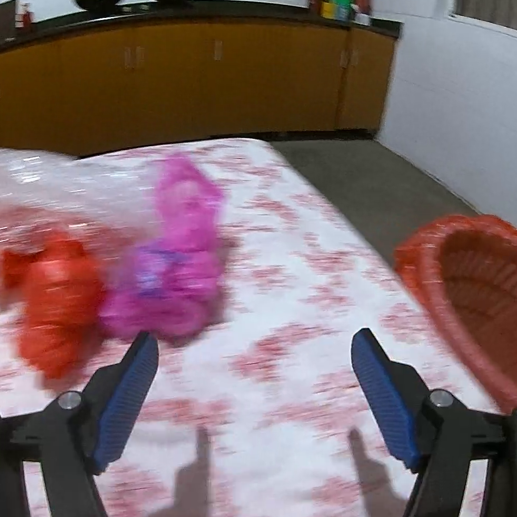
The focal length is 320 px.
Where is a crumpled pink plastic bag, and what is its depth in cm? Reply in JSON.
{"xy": [179, 258], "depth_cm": 20.7}
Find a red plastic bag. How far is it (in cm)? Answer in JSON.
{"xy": [58, 300], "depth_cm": 16.8}
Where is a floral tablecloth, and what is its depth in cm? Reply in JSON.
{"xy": [258, 374], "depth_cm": 18.8}
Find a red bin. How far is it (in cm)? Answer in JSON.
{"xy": [516, 311], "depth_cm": 34.9}
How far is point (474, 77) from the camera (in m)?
1.188
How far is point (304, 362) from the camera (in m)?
0.196
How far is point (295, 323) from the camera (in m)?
0.220
